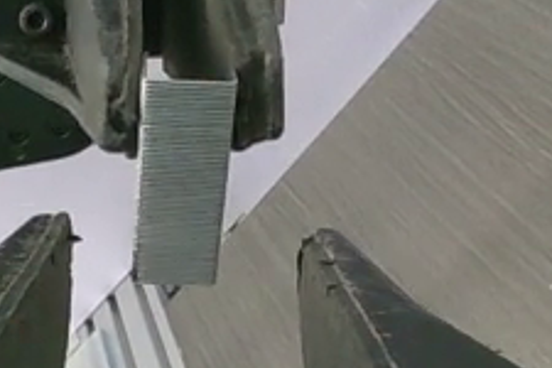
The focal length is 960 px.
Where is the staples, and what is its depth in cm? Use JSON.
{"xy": [182, 185], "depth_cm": 13.4}
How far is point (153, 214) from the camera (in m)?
0.136
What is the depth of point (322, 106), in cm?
76.8
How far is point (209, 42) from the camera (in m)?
0.139
